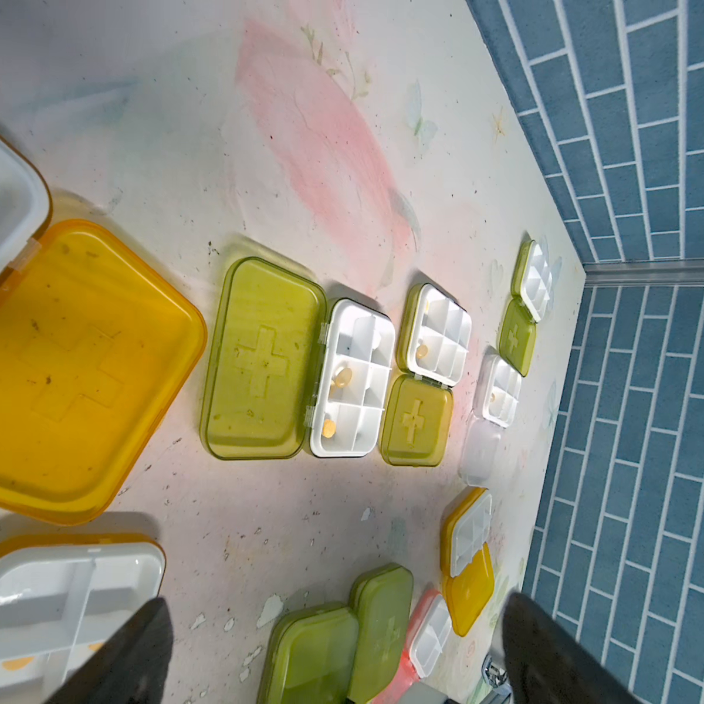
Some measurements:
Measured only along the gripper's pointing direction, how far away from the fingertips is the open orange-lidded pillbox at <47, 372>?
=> 2.9 inches
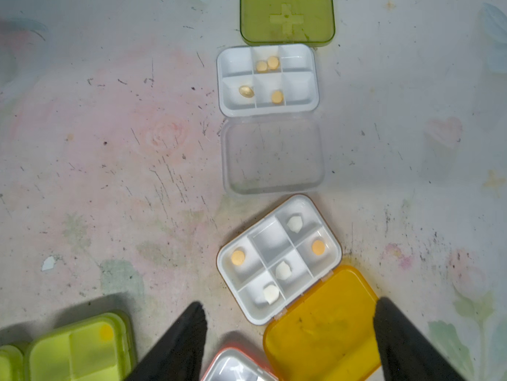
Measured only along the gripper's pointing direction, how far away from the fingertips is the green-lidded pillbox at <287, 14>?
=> 9.9 inches
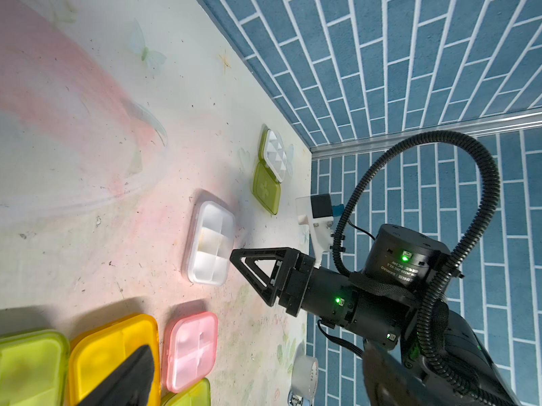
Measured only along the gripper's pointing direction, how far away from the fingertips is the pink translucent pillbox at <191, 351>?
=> 4.4 inches
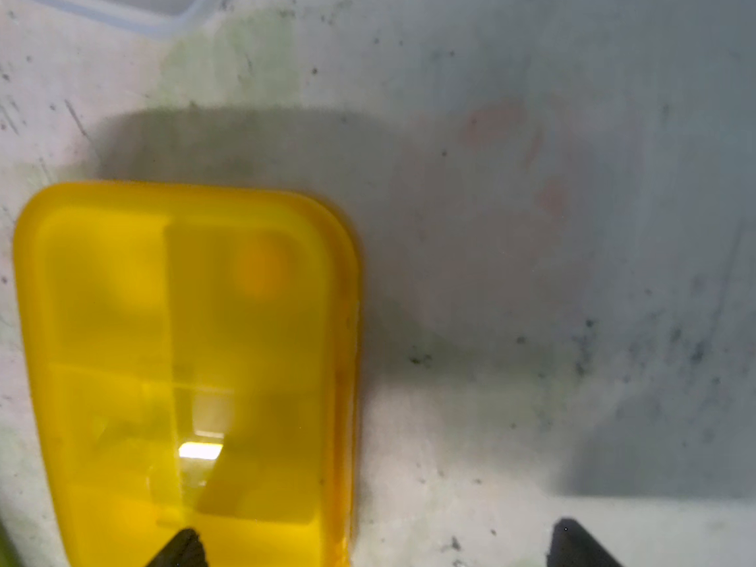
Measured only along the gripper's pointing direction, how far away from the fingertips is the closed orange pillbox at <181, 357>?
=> 0.5 inches
